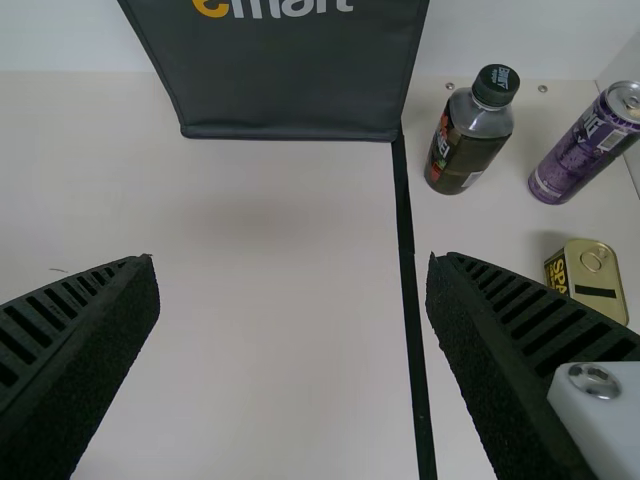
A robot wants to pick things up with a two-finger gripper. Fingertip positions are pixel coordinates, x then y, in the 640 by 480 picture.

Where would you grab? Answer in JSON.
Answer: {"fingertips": [[444, 96], [528, 120]]}

